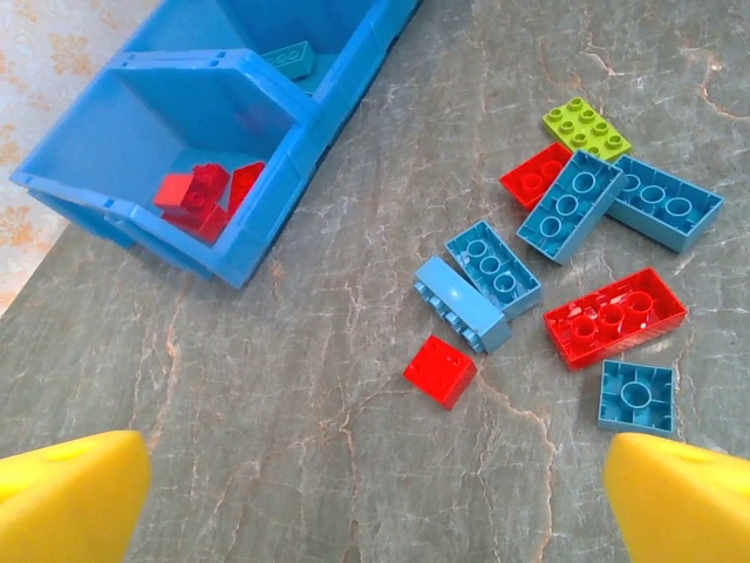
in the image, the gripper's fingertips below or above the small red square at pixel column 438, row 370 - below
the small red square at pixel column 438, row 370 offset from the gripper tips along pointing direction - 6.2 inches
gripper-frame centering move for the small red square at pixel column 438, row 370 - right: 1.5 inches, down: 3.7 inches
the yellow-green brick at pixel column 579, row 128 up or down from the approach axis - up
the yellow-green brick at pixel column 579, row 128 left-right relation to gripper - right
